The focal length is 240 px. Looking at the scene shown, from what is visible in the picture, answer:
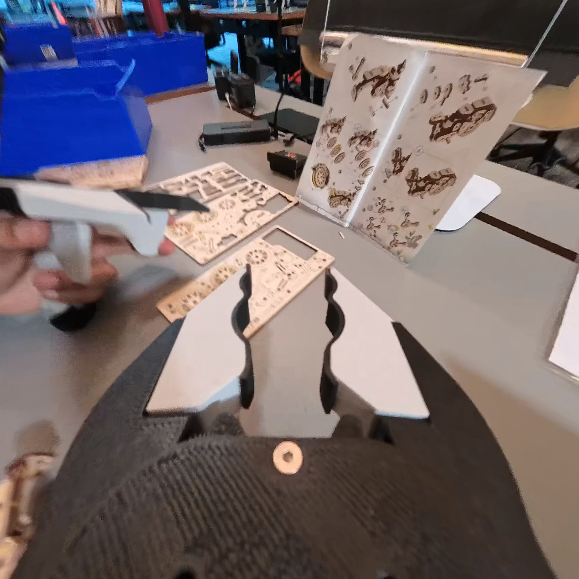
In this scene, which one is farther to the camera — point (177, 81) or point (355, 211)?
point (177, 81)

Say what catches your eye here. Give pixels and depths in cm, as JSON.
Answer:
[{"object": "leaflet", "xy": [401, 141], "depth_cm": 23.6}, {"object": "partly built wooden model assembly", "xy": [18, 488], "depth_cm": 12.3}]

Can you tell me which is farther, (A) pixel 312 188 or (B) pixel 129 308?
(A) pixel 312 188

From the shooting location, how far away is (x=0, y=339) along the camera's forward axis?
213mm

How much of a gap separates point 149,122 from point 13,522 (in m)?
0.640

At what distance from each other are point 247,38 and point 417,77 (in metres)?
3.479

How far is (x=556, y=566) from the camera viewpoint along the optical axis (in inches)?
4.96

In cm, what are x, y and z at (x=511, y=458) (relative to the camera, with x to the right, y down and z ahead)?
(14.2, 10.8, 15.5)

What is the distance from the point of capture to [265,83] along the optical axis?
2746mm

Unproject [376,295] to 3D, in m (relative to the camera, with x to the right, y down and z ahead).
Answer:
(0.085, 0.006, 0.238)

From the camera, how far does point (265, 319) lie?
219 mm

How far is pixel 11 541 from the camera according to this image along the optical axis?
0.108 meters

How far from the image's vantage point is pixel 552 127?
185 millimetres

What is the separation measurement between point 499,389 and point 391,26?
0.335 m

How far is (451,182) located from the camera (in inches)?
8.41

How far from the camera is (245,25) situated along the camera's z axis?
6.897ft

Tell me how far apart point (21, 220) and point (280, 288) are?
0.598 ft

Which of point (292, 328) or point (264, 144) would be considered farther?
point (264, 144)
